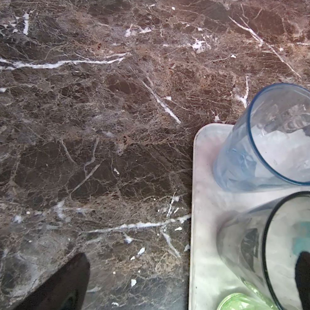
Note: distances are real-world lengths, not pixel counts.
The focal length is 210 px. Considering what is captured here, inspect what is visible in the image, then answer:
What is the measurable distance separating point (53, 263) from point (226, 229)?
7.64 inches

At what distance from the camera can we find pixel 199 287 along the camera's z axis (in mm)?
249

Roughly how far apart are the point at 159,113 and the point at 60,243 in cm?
19.3

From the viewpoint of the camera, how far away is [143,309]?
0.247 meters

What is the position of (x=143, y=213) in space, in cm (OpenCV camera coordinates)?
(-1.2, 6.7, 27.4)

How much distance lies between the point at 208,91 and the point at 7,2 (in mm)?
335

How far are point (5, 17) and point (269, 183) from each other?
1.395 feet

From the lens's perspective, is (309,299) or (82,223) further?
(82,223)

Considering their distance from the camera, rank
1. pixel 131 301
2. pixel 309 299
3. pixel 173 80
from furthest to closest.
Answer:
pixel 173 80 → pixel 131 301 → pixel 309 299

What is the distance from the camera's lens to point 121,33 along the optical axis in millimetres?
348

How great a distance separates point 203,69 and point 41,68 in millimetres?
238

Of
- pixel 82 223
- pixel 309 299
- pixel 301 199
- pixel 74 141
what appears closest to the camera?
pixel 309 299

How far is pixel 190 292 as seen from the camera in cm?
24.6

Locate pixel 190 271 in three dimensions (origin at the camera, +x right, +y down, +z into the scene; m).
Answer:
(0.044, 0.127, 0.252)

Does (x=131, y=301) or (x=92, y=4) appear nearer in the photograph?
(x=131, y=301)

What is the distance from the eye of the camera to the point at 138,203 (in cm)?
27.8

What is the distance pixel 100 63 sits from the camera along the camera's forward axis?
13.07 inches

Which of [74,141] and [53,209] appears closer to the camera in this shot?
[53,209]

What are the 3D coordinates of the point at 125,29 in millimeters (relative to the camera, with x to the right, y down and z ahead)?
(-45, -194, 351)

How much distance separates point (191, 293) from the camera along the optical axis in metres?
0.247

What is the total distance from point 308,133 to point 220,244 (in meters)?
0.152

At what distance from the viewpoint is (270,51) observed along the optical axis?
34.9 cm

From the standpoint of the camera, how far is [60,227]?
0.887ft
